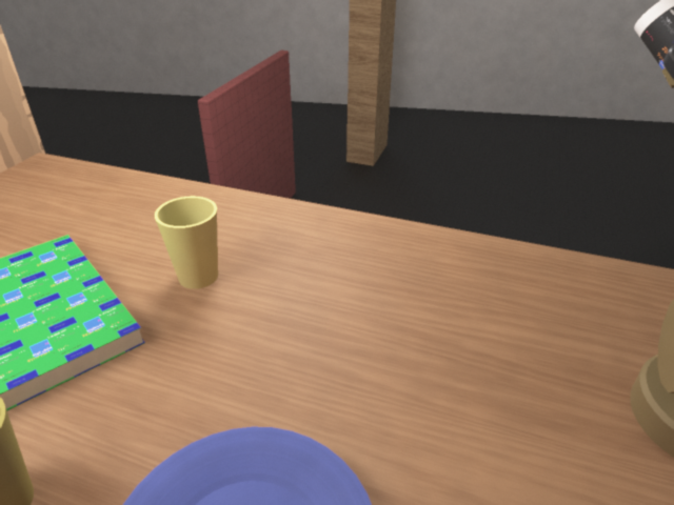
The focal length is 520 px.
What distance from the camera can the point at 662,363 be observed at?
46.0 cm

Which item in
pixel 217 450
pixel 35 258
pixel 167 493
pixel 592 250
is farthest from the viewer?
pixel 592 250

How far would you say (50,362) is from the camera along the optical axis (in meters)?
0.503

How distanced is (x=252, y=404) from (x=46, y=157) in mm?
689

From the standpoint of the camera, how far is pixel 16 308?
56.5cm

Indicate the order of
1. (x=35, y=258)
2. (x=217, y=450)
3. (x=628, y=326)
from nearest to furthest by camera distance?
(x=217, y=450) → (x=628, y=326) → (x=35, y=258)

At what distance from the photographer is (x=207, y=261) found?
612mm

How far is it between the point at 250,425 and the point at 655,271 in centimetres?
53.6

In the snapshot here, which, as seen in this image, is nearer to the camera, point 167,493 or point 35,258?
point 167,493

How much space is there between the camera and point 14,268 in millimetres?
622

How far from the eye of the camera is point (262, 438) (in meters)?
0.445

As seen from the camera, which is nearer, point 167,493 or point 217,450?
point 167,493

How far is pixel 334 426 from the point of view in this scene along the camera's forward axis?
47.2cm

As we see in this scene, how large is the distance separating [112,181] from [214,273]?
1.117 ft

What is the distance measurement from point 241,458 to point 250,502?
0.037 metres

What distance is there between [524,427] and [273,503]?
233 mm

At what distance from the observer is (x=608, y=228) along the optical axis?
2035mm

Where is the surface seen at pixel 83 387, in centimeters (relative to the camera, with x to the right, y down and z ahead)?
(-24.7, 13.2, 50.7)

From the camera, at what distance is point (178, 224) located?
2.062 ft

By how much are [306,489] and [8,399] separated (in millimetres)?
293

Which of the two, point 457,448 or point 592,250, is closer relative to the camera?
point 457,448

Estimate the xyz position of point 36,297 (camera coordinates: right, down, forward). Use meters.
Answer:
(-0.336, 0.050, 0.581)

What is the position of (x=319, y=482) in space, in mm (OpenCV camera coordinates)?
(-14, 185, 417)
